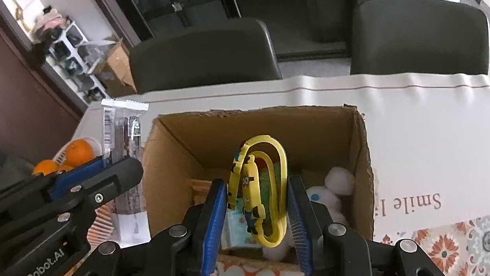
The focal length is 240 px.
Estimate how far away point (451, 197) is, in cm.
25.8
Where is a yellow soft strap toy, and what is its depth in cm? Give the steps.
Pixel: (244, 166)
Edge pixels: (256, 239), (258, 135)
Size in the image = sqrt((258 - 256)^2 + (239 - 135)^2) = 104 px
Actual size: about 5.1 cm
Distance from the camera = focal length * actual size / size in the image = 240 * 5.1 / 104 = 11.8 cm
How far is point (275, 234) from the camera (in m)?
0.11
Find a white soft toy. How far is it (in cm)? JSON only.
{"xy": [340, 180], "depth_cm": 25.1}
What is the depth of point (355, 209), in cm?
22.8
